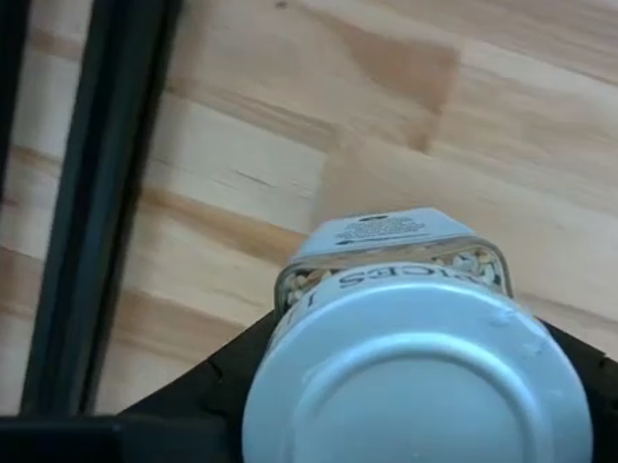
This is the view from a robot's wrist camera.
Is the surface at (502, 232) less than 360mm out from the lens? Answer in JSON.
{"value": true}
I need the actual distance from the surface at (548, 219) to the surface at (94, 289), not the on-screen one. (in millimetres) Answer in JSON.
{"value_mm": 172}
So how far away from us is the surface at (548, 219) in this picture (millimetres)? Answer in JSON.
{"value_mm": 161}
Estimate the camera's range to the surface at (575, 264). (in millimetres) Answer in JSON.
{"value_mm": 163}
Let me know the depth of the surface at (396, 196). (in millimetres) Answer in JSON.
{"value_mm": 169}
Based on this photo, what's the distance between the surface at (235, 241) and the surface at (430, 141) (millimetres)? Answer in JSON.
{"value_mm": 84}
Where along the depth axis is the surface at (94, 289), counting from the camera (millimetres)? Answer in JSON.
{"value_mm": 173}
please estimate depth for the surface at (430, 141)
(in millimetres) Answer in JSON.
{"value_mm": 163}
